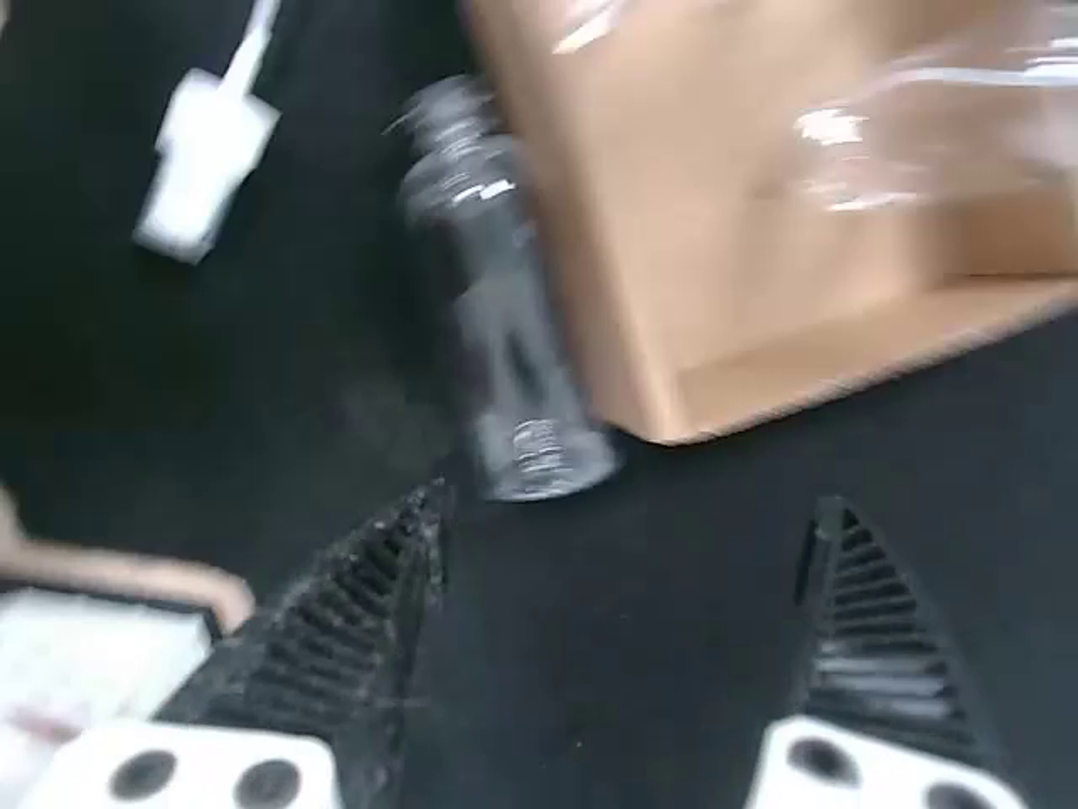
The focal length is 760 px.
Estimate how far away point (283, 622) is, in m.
0.096
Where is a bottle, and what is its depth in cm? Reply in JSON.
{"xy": [536, 445], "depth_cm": 20.3}
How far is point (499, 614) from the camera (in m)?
0.248
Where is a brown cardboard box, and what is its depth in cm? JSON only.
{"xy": [731, 304], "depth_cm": 24.3}
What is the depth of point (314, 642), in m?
0.095
